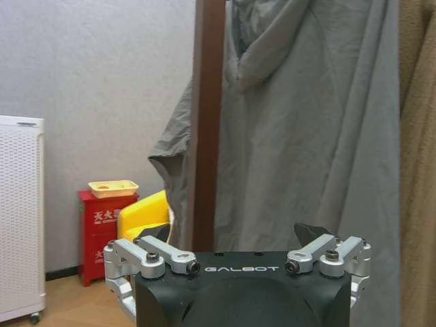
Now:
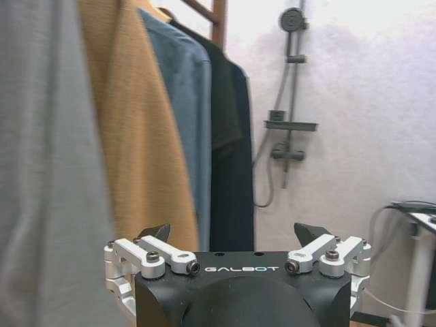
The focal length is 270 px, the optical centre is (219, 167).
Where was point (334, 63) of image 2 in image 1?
out of view
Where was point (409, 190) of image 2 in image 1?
out of view
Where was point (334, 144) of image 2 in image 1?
out of view
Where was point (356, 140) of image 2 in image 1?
out of view
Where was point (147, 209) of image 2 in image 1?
out of view
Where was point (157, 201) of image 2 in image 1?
out of view
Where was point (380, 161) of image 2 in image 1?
out of view
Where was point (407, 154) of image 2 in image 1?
out of view
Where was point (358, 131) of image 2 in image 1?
out of view
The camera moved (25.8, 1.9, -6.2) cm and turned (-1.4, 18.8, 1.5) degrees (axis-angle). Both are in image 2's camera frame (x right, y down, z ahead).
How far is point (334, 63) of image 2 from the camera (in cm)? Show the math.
Same point in image 1: out of view, so can't triangulate
Depth by eye ≈ 148.3 cm
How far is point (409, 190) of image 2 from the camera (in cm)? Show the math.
Same point in image 1: out of view, so can't triangulate
Depth by eye ≈ 145.1 cm
